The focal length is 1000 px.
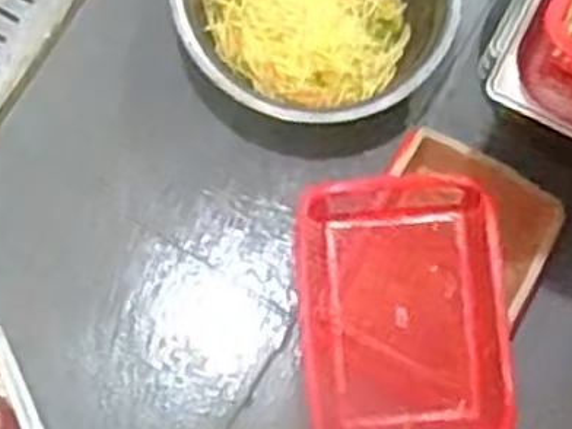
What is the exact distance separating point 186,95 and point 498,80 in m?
0.649

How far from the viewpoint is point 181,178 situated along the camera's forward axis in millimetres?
1537

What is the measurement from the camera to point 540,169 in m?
1.529

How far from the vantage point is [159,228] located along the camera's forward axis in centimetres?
151.6

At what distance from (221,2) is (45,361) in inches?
23.78

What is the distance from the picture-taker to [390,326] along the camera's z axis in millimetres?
1405

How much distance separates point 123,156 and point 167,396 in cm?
37.7

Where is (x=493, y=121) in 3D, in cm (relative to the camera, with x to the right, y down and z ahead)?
(32.6, -14.4, 155.2)

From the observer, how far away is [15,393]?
1347 millimetres

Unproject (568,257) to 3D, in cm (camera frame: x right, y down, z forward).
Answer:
(44.3, 6.8, 154.0)

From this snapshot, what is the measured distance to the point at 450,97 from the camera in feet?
5.209

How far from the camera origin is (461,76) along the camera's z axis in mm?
1583

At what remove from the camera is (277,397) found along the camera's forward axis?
4.761ft

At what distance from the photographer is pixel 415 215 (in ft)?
4.701

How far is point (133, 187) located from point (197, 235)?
0.128 meters

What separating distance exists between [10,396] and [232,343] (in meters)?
0.317

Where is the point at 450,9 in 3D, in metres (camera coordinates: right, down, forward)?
(0.238, -0.294, 1.442)
